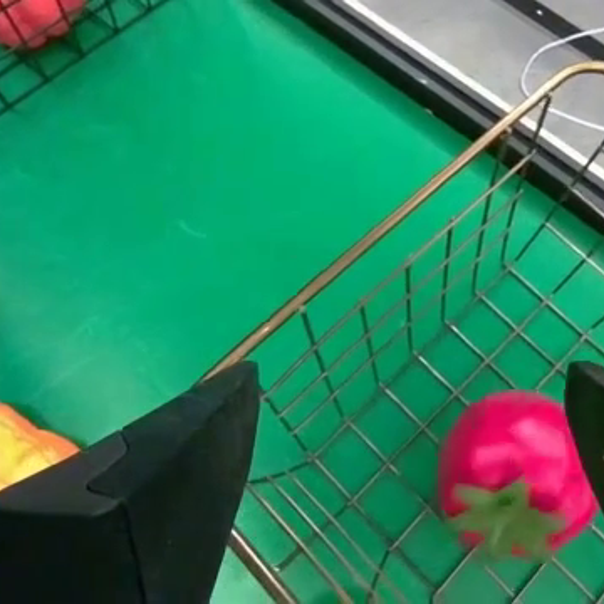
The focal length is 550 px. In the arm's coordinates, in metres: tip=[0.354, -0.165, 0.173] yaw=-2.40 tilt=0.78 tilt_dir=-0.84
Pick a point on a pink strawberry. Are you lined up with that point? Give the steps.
Pink strawberry: pixel (515, 470)
Spot straight below the gripper: (395, 480)
Gap right in the picture ≈ 0.044 m
Gap up in the picture ≈ -0.002 m
Picture right, in the arm's axes = (cos(yaw), sin(yaw)) = (cos(-2.40), sin(-2.40)) = (-0.737, -0.675)
Picture up, in the arm's axes = (-sin(yaw), cos(yaw)) = (0.675, -0.737)
Move = gap right × picture right + gap up × picture up = 0.044 × (-0.737, -0.675) + (-0.002) × (0.675, -0.737) = (-0.034, -0.028) m
Goal = tip + move = (0.354, -0.165) + (-0.034, -0.028) = (0.320, -0.193) m
Distance to move = √((-0.034)² + (-0.028)²) = 0.044 m
Lined up (within 0.02 m)? 0.044 ≥ 0.02, so no
